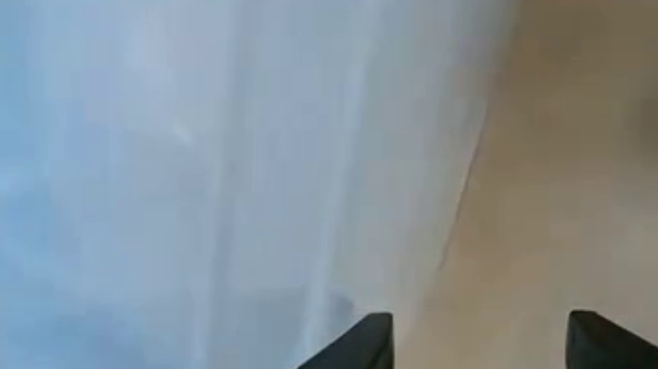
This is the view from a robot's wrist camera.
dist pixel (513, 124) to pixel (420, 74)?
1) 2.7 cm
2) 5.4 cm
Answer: 1
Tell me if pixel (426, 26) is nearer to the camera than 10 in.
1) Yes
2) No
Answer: 1
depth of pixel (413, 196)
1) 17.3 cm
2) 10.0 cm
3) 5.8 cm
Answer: 1
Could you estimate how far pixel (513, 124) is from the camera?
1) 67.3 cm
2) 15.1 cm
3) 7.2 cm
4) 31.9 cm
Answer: 2
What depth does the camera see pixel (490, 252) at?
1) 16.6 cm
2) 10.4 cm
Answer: 1
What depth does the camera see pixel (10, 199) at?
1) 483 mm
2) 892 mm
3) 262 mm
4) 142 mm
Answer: 3
